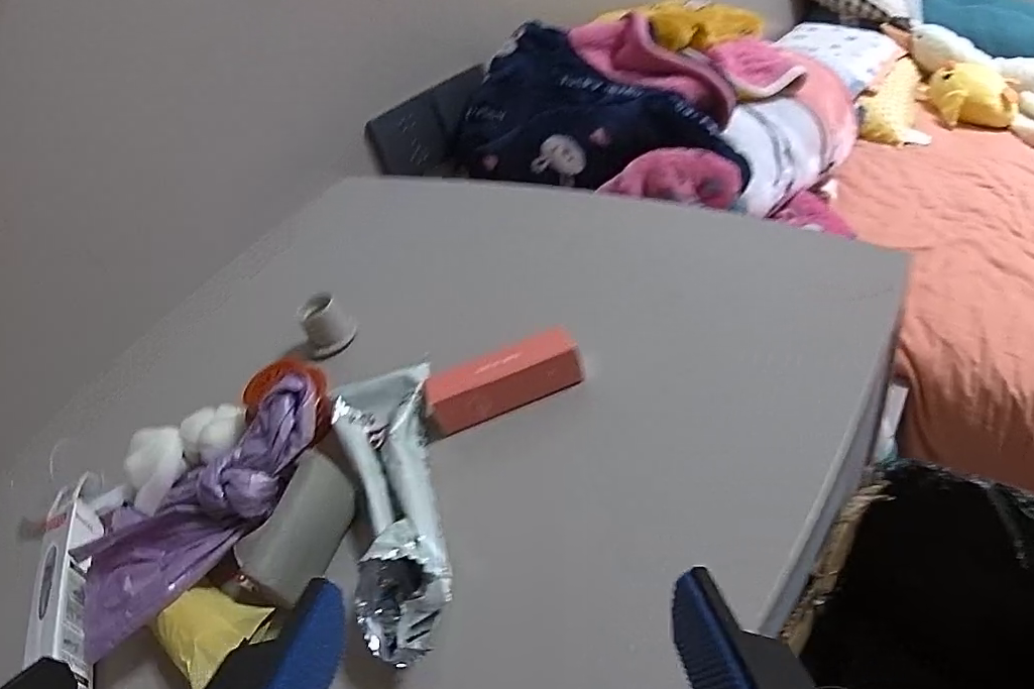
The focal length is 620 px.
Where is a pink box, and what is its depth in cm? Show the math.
Location: (537, 366)
Opposite edges: (428, 410), (577, 350)
Apparent span = sqrt((577 - 428)^2 + (410 - 350)^2) = 161 px
Actual span ≈ 6.7 cm
Depth = focal length * actual span / apparent span = 620 * 6.7 / 161 = 25.8 cm
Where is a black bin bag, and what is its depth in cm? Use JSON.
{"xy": [973, 603], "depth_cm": 28.2}
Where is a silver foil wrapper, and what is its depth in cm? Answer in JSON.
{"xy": [403, 585], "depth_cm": 18.3}
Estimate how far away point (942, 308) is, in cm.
60.4
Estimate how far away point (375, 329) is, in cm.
34.3
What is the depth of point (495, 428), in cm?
26.2
